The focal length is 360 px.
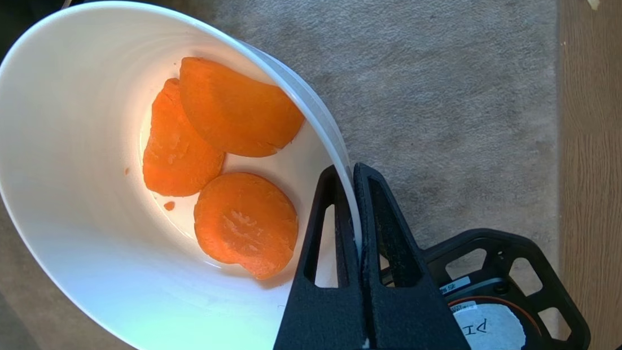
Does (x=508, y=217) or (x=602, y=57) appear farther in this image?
(x=508, y=217)

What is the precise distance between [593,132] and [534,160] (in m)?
0.120

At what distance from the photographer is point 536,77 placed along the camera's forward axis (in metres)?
0.689

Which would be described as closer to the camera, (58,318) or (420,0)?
(420,0)

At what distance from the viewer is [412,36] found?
69.4cm

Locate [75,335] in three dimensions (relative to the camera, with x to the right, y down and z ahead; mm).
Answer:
(-693, 473, 1062)

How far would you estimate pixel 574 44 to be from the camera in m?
0.661

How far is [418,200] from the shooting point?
80.6 centimetres

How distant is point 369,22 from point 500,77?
27.5 cm

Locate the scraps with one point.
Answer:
[185, 160]

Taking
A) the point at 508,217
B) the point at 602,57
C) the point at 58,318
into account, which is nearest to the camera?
the point at 602,57

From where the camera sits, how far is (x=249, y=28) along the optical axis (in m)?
0.722

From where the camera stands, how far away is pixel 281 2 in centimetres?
70.0

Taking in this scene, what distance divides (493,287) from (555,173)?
59.9 cm

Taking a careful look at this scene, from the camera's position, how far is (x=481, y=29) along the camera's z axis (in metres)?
0.674

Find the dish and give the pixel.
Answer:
(72,208)

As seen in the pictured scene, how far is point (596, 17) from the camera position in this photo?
64.2 centimetres

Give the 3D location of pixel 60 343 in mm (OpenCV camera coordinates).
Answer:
(-751, 505, 1080)

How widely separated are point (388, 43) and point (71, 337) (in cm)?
118.5
